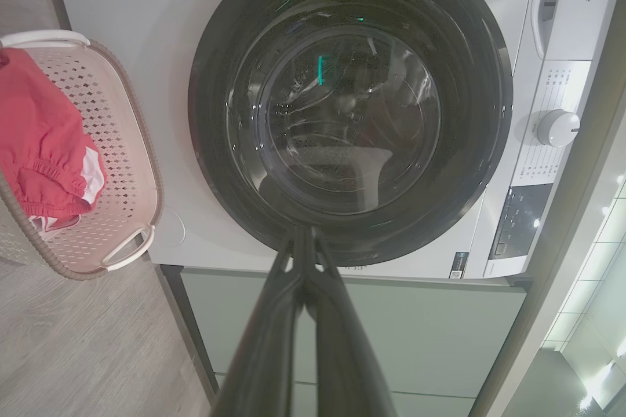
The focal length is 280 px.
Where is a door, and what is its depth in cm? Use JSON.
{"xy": [347, 122], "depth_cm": 50.1}
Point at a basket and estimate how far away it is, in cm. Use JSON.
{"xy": [133, 168], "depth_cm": 50.8}
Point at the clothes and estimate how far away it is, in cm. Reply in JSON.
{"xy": [29, 139], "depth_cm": 34.8}
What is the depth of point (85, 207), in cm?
44.8
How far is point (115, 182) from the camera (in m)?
0.518
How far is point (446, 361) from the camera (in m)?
0.730
